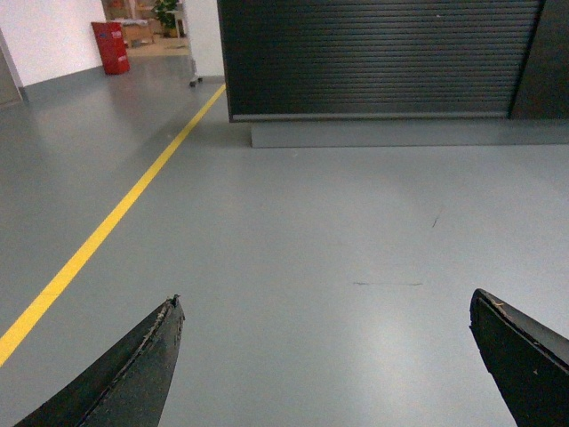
Looking at this photo, what's the depth of pixel 461,89 (meters)? Answer: About 1.62m.
Compare the depth of pixel 133,372 and pixel 474,75; which is closer to the camera? Answer: Pixel 133,372.
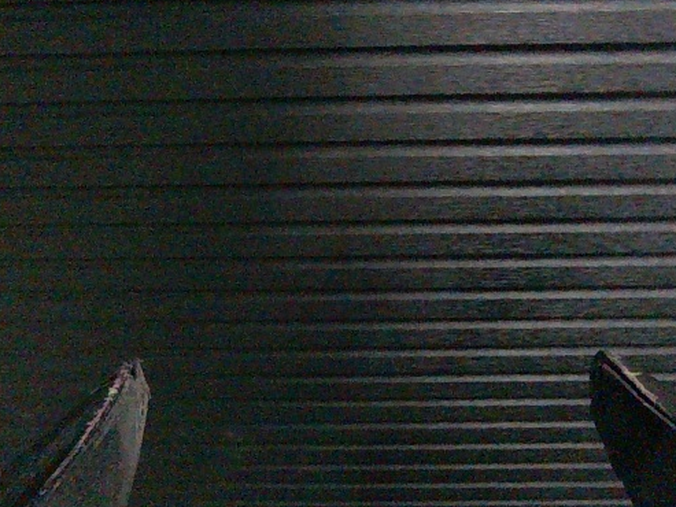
Looking at this photo, what's the depth of pixel 396,470 (meters)? Answer: About 0.41m.
Compare the depth of pixel 525,377 and pixel 455,92; which is closer to the camera? Answer: Pixel 455,92.
